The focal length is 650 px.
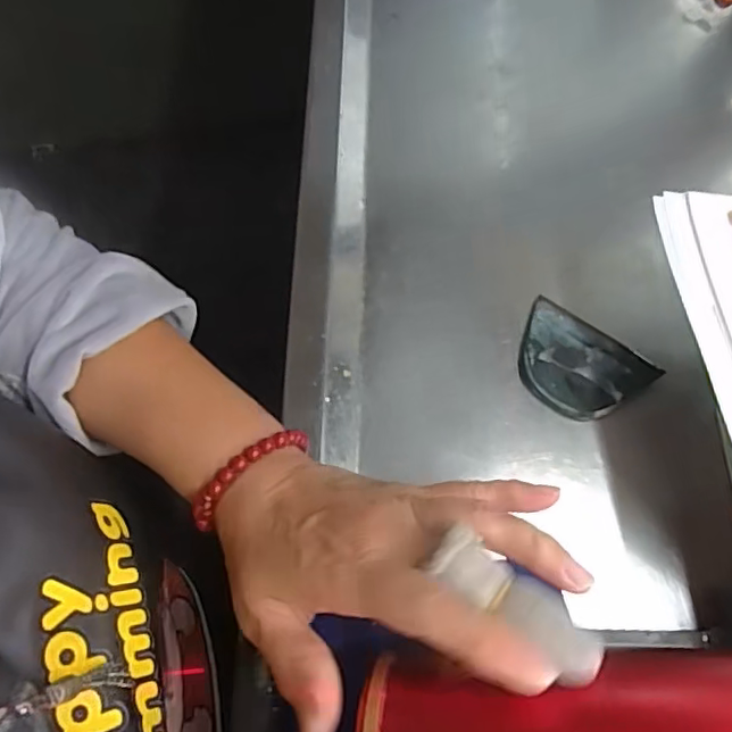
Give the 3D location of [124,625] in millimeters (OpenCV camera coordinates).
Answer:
(-95, 102, 253)

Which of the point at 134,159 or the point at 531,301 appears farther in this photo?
the point at 134,159

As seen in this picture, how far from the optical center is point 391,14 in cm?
49.6

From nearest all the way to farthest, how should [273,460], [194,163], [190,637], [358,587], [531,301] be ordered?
[358,587] → [273,460] → [190,637] → [531,301] → [194,163]

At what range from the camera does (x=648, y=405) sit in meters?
0.382

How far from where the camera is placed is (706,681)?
0.223 metres

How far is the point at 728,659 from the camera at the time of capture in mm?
228

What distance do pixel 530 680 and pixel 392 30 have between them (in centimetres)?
45.8

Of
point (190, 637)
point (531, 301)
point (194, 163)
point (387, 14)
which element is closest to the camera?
point (190, 637)

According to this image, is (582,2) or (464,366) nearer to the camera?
(464,366)

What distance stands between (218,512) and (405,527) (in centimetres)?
8.7

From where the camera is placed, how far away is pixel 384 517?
258 mm

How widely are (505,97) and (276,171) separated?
0.722 meters

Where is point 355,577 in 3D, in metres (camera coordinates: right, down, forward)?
(-0.004, 0.078, 0.236)

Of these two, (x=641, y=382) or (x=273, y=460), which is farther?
(x=641, y=382)

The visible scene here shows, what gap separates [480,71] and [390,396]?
269 millimetres

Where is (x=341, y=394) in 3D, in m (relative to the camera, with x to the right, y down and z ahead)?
(-0.014, 0.017, 0.377)

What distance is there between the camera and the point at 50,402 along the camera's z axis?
0.989 ft

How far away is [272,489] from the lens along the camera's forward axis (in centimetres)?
28.6

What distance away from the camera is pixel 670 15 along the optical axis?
52.3 centimetres

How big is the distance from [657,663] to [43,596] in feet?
0.724

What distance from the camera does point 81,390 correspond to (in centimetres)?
31.4
